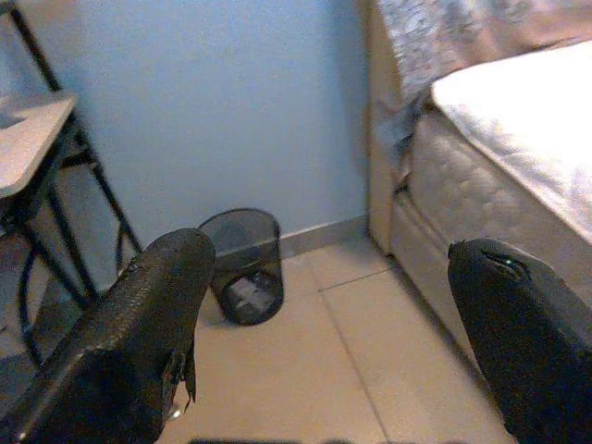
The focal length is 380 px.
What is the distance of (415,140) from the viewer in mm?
880

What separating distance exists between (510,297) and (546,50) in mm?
999

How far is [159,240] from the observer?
0.09 metres

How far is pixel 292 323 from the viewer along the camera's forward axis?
3.476 ft

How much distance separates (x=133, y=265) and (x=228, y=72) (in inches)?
35.15

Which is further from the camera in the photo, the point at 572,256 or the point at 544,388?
the point at 572,256

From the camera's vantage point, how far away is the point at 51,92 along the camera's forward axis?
0.78 m

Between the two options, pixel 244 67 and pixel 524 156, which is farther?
pixel 244 67

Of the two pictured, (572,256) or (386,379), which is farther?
(386,379)

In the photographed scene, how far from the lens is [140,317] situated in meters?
0.06

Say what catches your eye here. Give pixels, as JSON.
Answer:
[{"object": "wastebasket", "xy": [243, 266]}]

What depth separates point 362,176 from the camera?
113.4 centimetres

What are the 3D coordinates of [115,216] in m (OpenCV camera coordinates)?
(-0.475, -0.021, 0.982)

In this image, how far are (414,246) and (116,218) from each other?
784 millimetres

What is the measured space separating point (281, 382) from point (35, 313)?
1.885 feet

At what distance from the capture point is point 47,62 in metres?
0.76

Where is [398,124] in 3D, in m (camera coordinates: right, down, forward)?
(0.229, -0.231, 0.869)

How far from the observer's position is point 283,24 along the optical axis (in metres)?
0.86
